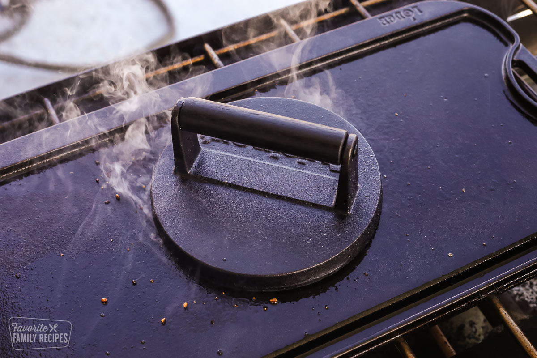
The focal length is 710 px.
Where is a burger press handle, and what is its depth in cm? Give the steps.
Position in the image: (266, 139)
Opposite edges: (171, 116), (356, 161)
Size in pixels = sqrt((356 - 171)^2 + (161 - 116)^2) = 190 px
Physical size: about 12.9 cm
Distance = focal length * physical size / size in pixels = 710 * 12.9 / 190 = 48.2 cm
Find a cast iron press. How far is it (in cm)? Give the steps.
Position in the image: (266, 192)
Opposite edges: (153, 176), (378, 208)
Size in pixels = sqrt((378 - 153)^2 + (208 - 176)^2) = 227 px
Physical size: about 16.1 cm
Distance = focal length * physical size / size in pixels = 710 * 16.1 / 227 = 50.4 cm
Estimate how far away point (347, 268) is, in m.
0.498
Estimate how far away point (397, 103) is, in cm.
59.0
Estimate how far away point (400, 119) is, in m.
0.580
